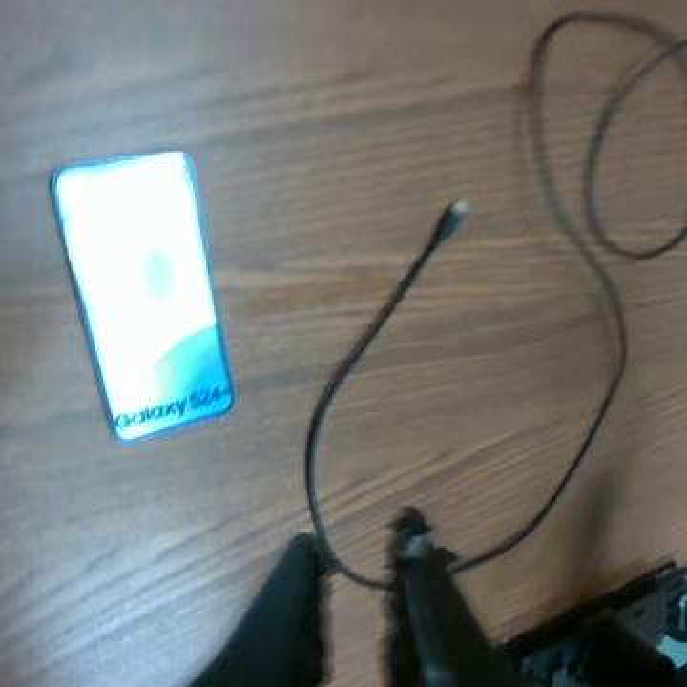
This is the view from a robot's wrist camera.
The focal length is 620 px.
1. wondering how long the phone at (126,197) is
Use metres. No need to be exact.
Roughly 0.16 metres.
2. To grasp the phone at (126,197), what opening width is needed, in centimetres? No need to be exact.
Roughly 8 centimetres.
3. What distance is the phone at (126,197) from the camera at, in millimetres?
Roughly 347 millimetres.
